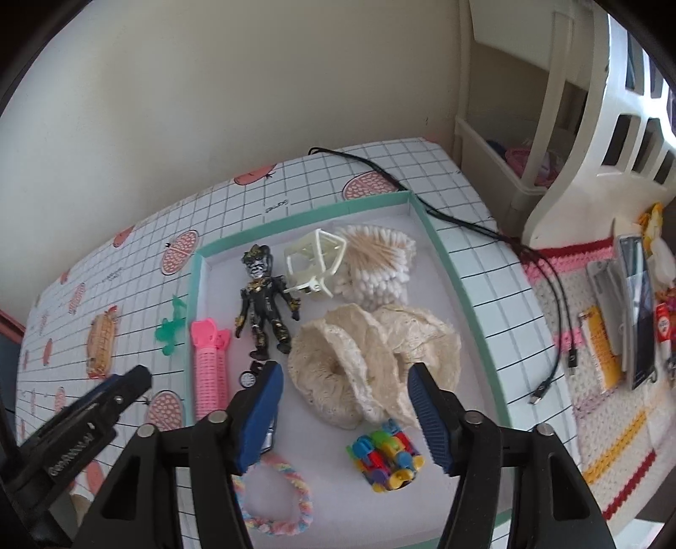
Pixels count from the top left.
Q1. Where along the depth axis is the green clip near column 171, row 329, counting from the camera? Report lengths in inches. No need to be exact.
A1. 9 in

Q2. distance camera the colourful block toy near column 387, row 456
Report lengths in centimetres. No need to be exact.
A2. 13 cm

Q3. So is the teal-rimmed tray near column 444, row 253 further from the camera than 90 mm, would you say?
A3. yes

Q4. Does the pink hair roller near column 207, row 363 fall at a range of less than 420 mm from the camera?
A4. yes

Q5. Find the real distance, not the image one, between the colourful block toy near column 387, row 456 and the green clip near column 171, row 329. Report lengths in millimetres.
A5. 237 mm

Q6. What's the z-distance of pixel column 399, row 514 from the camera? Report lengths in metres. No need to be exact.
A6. 0.13 m

